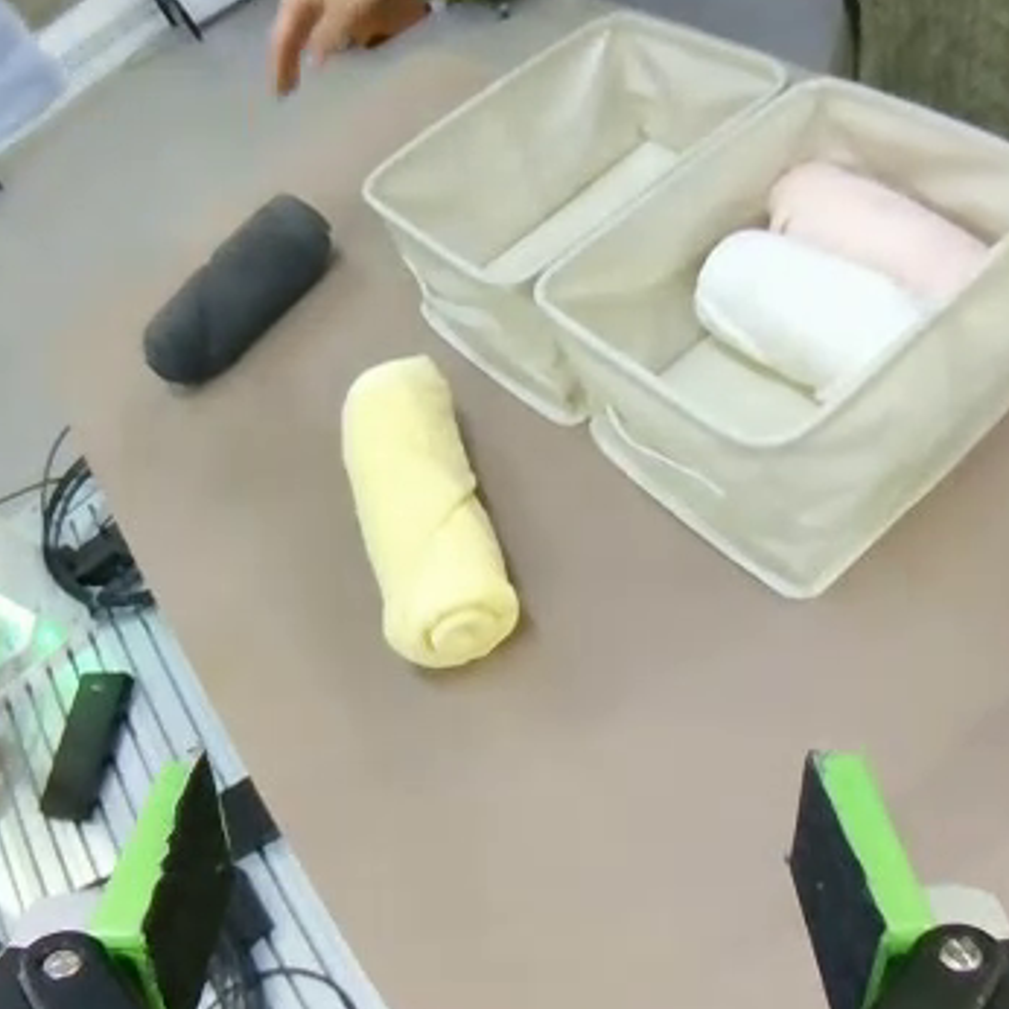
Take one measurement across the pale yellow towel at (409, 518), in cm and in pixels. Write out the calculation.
True span ≈ 7.8 cm
Endpoints: (364, 533), (477, 496)
Span in the image = √((477 - 364)² + (533 - 496)²) = 119 px
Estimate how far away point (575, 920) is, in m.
0.554
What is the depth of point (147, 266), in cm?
113.0
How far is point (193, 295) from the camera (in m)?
0.919
